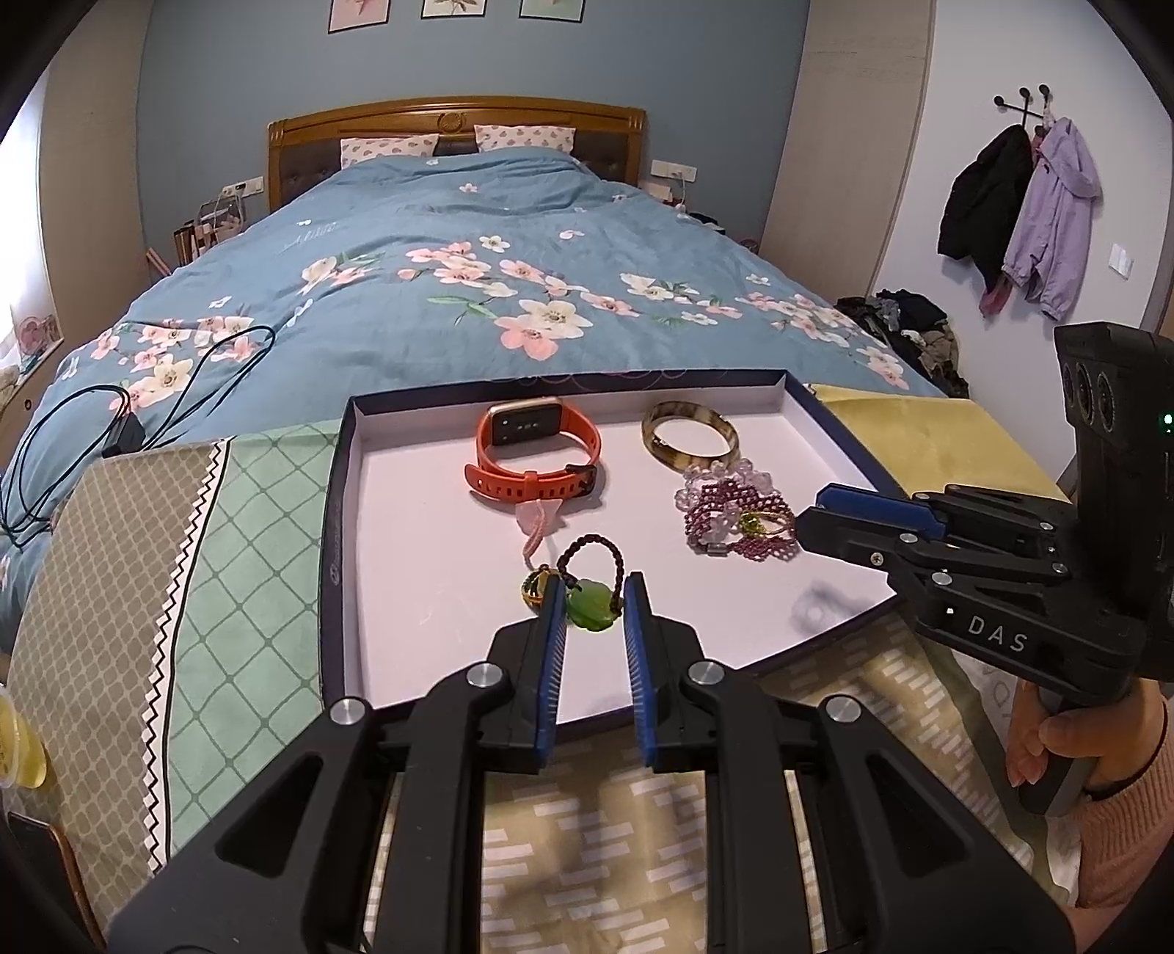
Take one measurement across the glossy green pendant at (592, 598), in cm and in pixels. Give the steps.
Actual span ≈ 1.5 cm
Opposite edges: (592, 581), (592, 631)
Span in pixels = 631 − 581 = 50 px
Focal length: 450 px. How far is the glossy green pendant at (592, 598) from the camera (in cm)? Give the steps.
Distance from the camera = focal length × actual span / span in pixels = 450 × 1.5 / 50 = 13.5 cm
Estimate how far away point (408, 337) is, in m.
0.43
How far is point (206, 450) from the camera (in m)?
0.21
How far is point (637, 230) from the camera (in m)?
1.12
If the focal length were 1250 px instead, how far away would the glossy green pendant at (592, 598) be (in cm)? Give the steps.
Distance from the camera = focal length × actual span / span in pixels = 1250 × 1.5 / 50 = 37.5 cm
